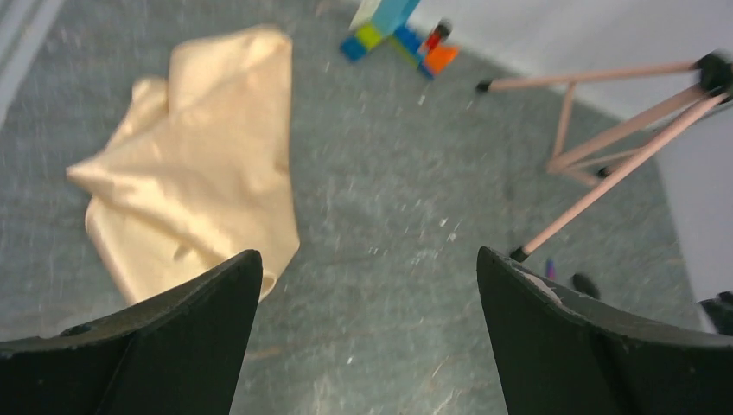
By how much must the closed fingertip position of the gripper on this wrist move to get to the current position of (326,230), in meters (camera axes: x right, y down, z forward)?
(-0.054, 0.008, 0.302)

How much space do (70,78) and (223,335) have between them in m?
0.426

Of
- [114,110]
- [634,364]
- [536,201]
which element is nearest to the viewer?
[634,364]

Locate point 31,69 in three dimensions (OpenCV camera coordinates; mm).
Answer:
(-344, -141, 374)

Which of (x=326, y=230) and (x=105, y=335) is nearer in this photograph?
(x=105, y=335)

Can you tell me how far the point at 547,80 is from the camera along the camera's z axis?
1.867ft

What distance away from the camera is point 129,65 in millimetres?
416

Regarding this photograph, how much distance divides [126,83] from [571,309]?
1.580 ft

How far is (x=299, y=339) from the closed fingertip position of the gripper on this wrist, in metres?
0.287

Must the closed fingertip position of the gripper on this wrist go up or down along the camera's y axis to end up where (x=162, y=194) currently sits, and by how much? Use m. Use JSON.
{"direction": "up", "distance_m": 0.032}

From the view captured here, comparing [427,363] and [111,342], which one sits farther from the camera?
[427,363]

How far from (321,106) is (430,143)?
0.174 metres

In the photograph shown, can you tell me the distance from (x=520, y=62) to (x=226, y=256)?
0.659m

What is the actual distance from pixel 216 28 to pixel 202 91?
0.373 ft

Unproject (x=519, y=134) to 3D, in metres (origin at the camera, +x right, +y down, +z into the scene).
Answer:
(0.263, -0.133, 0.667)

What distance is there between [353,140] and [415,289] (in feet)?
0.704

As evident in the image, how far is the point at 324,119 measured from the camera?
50.3cm

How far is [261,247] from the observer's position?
0.371 metres

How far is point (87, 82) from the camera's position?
1.288ft

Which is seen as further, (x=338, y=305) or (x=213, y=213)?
(x=338, y=305)

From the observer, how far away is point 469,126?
619mm

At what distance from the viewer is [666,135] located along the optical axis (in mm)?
441

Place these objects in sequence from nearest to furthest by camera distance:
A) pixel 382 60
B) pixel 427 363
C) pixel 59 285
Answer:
pixel 59 285 < pixel 427 363 < pixel 382 60

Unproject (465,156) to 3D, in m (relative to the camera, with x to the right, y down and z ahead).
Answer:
(0.148, -0.084, 0.593)

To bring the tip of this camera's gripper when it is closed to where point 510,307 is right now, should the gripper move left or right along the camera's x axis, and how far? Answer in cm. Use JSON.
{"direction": "right", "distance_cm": 4.3}

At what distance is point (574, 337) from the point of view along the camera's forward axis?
0.077 metres

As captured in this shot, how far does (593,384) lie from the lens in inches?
2.77
